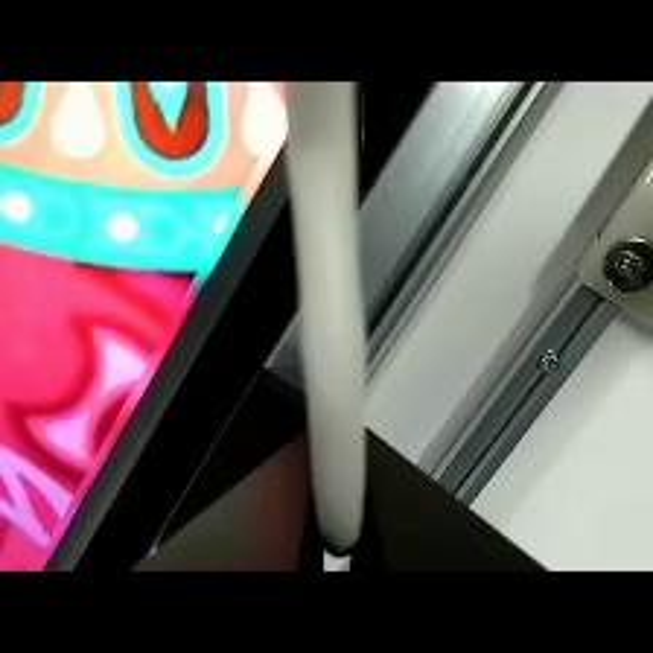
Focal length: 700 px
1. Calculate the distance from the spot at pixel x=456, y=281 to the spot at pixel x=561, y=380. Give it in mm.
Roughly 55 millimetres
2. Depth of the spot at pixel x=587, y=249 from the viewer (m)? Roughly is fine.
Roughly 0.26 metres
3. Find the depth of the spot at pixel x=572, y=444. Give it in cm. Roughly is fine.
Roughly 29 centimetres
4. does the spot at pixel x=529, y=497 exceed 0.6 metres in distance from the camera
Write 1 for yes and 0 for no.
0
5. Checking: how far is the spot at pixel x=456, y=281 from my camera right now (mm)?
Roughly 277 millimetres
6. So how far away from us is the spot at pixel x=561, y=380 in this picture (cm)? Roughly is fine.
Roughly 27 centimetres
